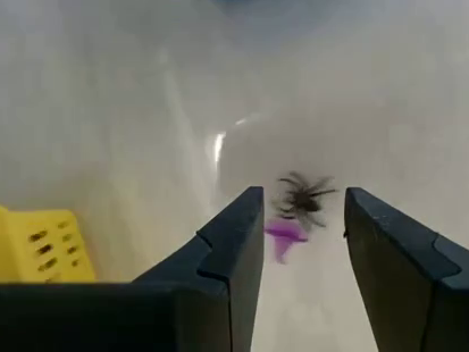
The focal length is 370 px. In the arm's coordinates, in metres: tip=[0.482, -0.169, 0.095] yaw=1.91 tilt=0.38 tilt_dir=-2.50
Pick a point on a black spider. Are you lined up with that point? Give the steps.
Black spider: pixel (304, 195)
Going straight down, the gripper lands at: (317, 180)
Error right in the image ≈ -0.007 m
Error up in the image ≈ -0.008 m
Image right, in the arm's axes = (cos(yaw), sin(yaw)) = (cos(1.91), sin(1.91)) = (-0.333, 0.943)
Image up, in the arm's axes = (-sin(yaw), cos(yaw)) = (-0.943, -0.333)
Move = error right * image right + error up * image up = -0.007 * (-0.333, 0.943) + (-0.008) * (-0.943, -0.333) = (0.010, -0.004) m
New position = tip + move = (0.482, -0.169) + (0.010, -0.004) = (0.492, -0.173) m
Distance to move = sqrt(0.010^2 + (-0.004)^2) = 0.011 m
Lined up (within 0.02 m)? 0.011 < 0.02, so yes
